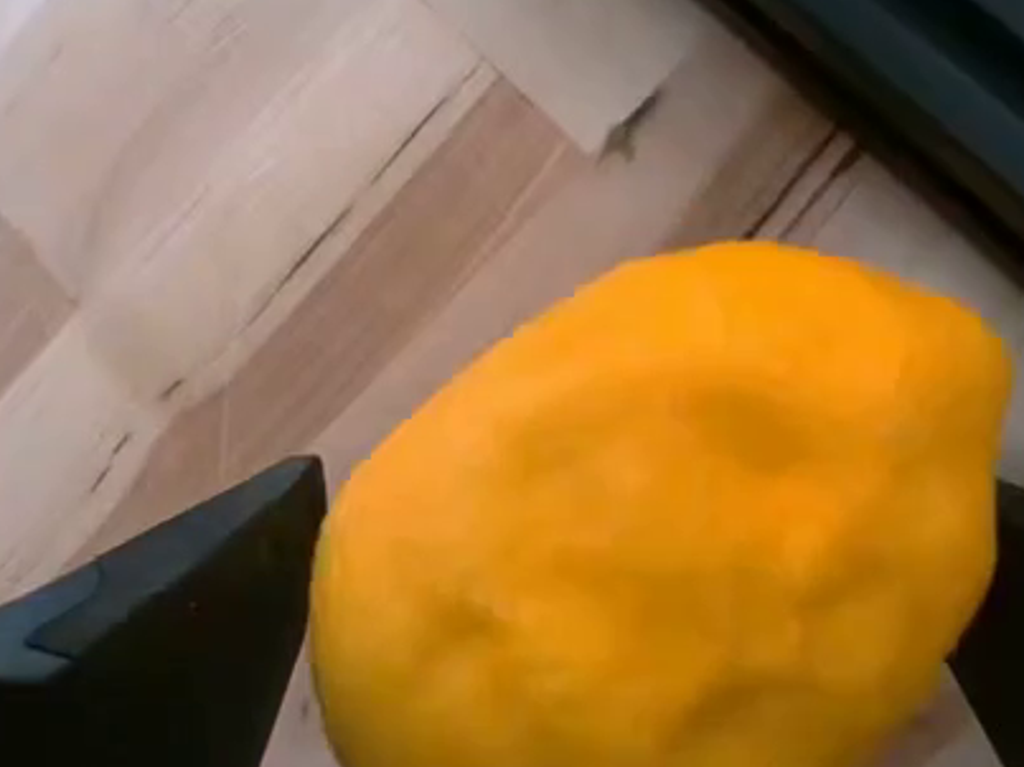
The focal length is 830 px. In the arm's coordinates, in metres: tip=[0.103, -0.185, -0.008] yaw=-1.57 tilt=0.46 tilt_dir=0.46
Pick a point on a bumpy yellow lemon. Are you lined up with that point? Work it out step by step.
Bumpy yellow lemon: pixel (661, 524)
Going straight down, the gripper lands at: (630, 489)
Gap right in the image ≈ 0.008 m
Gap up in the image ≈ 0.002 m
Image right, in the arm's axes = (cos(yaw), sin(yaw)) = (cos(-1.57), sin(-1.57)) = (0.001, -1.000)
Image up, in the arm's axes = (-sin(yaw), cos(yaw)) = (1.000, 0.001)
Move = gap right × image right + gap up × image up = 0.008 × (0.001, -1.000) + 0.002 × (1.000, 0.001) = (0.002, -0.008) m
New position = tip + move = (0.103, -0.185) + (0.002, -0.008) = (0.105, -0.193) m
Length of the move = √(0.002² + (-0.008)²) = 0.008 m
Lined up (within 0.02 m)? 0.008 < 0.02, so yes
